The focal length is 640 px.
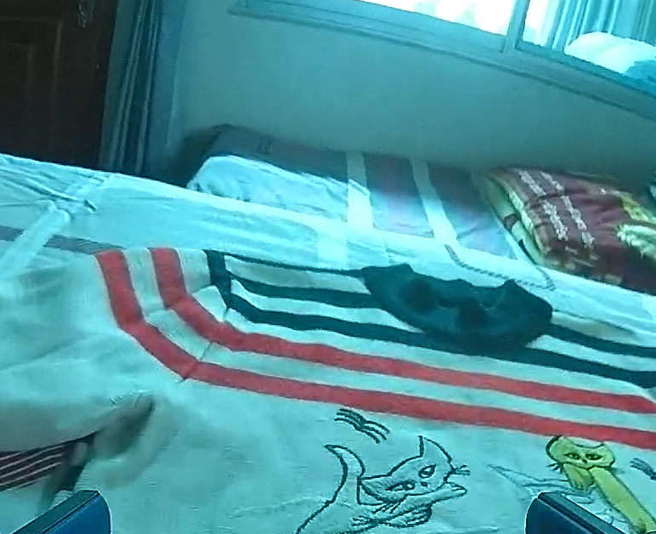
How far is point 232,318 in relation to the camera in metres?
0.413

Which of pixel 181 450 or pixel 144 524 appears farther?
pixel 181 450

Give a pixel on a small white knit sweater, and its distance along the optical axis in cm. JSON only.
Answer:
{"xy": [287, 438], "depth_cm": 32.5}

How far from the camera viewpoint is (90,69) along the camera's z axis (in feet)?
6.344

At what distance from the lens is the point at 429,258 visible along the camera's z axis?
554 millimetres

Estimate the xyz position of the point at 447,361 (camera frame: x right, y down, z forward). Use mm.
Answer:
(81, 63, 421)

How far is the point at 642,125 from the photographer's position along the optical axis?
6.638 ft

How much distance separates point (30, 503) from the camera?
25.0 cm

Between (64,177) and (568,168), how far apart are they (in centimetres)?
188.0

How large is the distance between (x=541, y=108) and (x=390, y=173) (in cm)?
60.0

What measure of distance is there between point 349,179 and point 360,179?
0.042 meters

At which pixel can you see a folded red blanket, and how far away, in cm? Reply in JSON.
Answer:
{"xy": [593, 234], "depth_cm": 141.7}

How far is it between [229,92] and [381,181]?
0.584 m

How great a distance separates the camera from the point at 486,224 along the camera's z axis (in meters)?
1.662

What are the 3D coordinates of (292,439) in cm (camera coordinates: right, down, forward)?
(-1.8, 9.0, 32.4)

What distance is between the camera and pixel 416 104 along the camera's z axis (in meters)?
2.004

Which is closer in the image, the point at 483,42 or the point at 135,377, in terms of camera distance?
the point at 135,377

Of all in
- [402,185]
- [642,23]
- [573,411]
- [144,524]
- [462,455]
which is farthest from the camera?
[642,23]

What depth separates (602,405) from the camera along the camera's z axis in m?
0.416
